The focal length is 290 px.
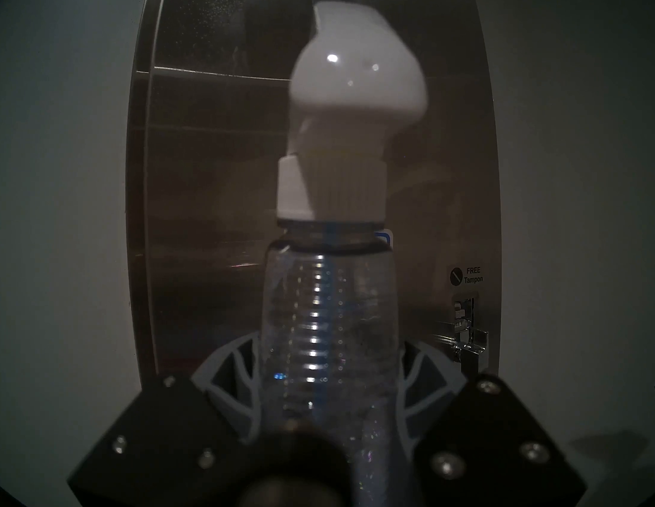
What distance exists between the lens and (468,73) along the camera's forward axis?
25.6cm

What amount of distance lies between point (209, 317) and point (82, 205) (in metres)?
0.119

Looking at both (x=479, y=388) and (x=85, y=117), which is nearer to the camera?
(x=479, y=388)

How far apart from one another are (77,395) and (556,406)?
0.641 m

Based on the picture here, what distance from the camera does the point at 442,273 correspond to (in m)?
0.243

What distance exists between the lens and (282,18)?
176mm

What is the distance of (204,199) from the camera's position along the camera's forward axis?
0.531 ft

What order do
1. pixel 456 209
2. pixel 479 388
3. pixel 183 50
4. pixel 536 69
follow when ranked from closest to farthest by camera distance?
1. pixel 479 388
2. pixel 183 50
3. pixel 456 209
4. pixel 536 69

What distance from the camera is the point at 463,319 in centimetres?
25.8

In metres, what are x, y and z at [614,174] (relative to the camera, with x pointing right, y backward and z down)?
(0.543, -0.447, -0.149)

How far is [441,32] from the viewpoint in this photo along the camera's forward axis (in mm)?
240

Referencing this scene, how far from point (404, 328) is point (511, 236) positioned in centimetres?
24.9

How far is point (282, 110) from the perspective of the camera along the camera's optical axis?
18.0cm

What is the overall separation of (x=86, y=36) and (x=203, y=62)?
0.115 metres

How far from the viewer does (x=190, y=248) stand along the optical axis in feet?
0.523

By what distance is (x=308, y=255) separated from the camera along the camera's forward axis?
0.249 feet

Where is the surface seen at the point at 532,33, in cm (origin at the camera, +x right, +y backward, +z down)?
(37.5, -42.8, -40.3)

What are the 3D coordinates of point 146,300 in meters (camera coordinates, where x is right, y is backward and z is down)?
(-0.100, -0.153, 0.026)

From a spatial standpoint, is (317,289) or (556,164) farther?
(556,164)

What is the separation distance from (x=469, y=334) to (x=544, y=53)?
1.839 feet

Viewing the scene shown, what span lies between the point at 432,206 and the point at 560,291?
1.219 feet

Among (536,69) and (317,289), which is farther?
(536,69)

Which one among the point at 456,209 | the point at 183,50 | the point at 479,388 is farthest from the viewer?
the point at 456,209
